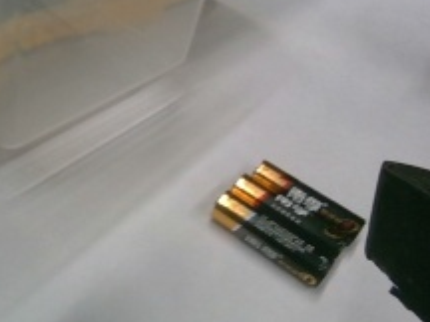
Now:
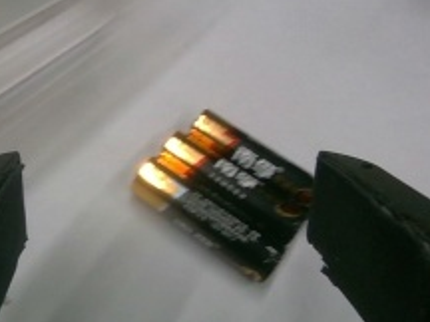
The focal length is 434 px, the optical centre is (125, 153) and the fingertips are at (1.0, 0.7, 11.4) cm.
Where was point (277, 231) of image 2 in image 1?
[326, 247]
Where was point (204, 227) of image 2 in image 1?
[270, 241]
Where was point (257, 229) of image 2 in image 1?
[312, 243]
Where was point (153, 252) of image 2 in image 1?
[230, 261]
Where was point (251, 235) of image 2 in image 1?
[308, 247]
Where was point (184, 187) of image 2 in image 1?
[253, 212]
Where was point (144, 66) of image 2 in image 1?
[212, 129]
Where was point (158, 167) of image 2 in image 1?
[232, 197]
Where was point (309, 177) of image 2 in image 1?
[349, 211]
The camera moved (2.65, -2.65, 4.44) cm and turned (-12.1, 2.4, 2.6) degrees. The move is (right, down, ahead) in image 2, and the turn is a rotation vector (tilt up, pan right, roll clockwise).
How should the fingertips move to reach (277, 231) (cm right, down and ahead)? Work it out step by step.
In image 1: (326, 247)
Lens distortion: small
Without the rotation = (326, 247) rotated by (12.1, -2.4, -2.6) degrees = (302, 145)
Shift in y = 145 - 231 = -86 px
Pixels from centre = 145 - 153 = -8 px
Depth = (focal length · move down - pixels from centre · move ahead) / shift = (434 · (-2.65) - (-8) · 4.44) / (-86) = (-1150.1 - (-35.52)) / (-86) = -1114.58 / (-86) = 13.0 cm
Right of the camera = (x - centre x) · depth / focal length = (277 - 125) · 13.0 / 434 = 4.6 cm
Down from the camera = (y - centre y) · depth / focal length = (231 - 153) · 13.0 / 434 = 2.3 cm
Offset = (right, down, depth) - fingertips = (4.6, 2.3, 13.0) - (1.0, 0.7, 11.4) = (3.6, 1.6, 1.6) cm
Would closing now pinch that exact spot? no
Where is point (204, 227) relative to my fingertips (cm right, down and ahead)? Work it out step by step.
In image 1: (270, 241)
Lens distortion: small
Without the rotation = (270, 241) rotated by (12.1, -2.4, -2.6) degrees = (249, 142)
Shift in y = 142 - 227 = -85 px
Pixels from centre = 142 - 153 = -11 px
Depth = (focal length · move down - pixels from centre · move ahead) / shift = (434 · (-2.65) - (-11) · 4.44) / (-85) = (-1150.1 - (-48.84)) / (-85) = -1101.26 / (-85) = 13.0 cm
Right of the camera = (x - centre x) · depth / focal length = (204 - 125) · 13.0 / 434 = 2.4 cm
Down from the camera = (y - centre y) · depth / focal length = (227 - 153) · 13.0 / 434 = 2.2 cm
Offset = (right, down, depth) - fingertips = (2.4, 2.2, 13.0) - (1.0, 0.7, 11.4) = (1.4, 1.5, 1.6) cm
Would closing now pinch that exact spot? no
